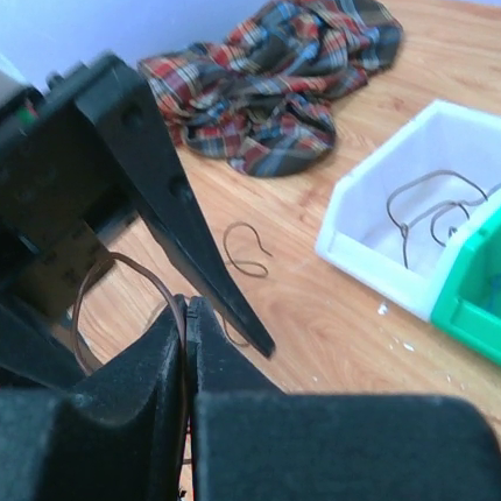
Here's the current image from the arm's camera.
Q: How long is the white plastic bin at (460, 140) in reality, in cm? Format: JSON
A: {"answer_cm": 18.7}
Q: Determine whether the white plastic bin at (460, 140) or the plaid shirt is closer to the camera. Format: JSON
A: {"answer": "white plastic bin"}
